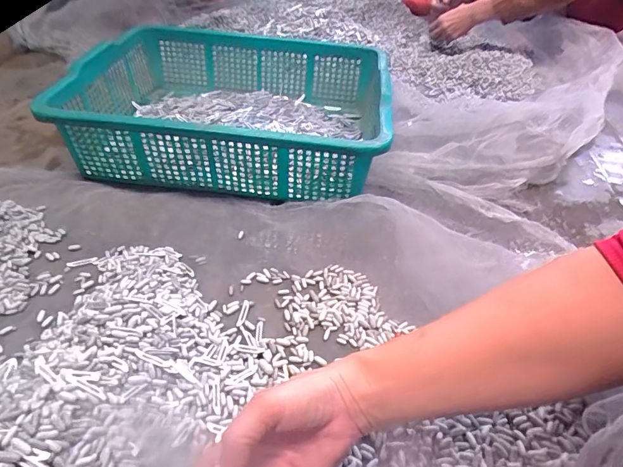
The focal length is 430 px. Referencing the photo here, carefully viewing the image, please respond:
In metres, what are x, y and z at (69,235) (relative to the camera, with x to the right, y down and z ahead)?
(-0.313, 0.002, 0.558)

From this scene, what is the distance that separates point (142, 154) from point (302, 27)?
64.0cm

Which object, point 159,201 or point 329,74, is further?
point 329,74

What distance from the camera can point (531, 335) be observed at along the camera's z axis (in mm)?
263

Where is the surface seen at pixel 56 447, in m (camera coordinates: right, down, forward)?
(-0.181, 0.151, 0.305)

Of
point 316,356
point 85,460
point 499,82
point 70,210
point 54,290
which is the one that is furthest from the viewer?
point 499,82

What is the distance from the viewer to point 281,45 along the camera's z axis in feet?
2.563

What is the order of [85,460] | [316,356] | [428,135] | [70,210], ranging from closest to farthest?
[85,460] → [316,356] → [70,210] → [428,135]

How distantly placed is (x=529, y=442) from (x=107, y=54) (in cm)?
82.1

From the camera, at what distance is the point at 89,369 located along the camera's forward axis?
0.355 m

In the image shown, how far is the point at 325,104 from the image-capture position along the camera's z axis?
85.8cm

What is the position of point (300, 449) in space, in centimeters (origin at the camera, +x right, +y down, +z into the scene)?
(-0.8, 15.2, 30.3)

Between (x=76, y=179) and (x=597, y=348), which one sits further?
(x=76, y=179)

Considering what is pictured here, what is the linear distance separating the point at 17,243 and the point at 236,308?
11.46 inches

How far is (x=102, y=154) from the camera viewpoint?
60.8cm

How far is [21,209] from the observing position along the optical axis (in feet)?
1.904

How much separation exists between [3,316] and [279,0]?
1300 millimetres

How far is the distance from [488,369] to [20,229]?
1.858ft

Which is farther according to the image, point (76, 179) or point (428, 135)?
point (428, 135)

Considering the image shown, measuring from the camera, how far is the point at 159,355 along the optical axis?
0.402 metres

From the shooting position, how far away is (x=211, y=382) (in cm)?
40.9

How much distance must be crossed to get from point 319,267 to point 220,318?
0.134m

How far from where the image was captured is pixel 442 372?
0.911 ft
